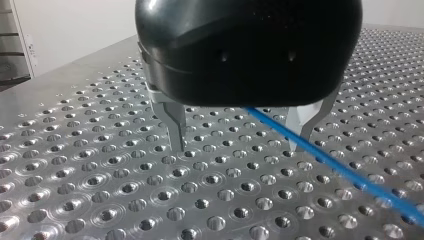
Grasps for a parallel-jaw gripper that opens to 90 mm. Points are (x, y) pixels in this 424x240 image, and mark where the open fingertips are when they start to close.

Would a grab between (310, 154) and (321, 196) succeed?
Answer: Yes

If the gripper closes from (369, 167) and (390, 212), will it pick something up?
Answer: No

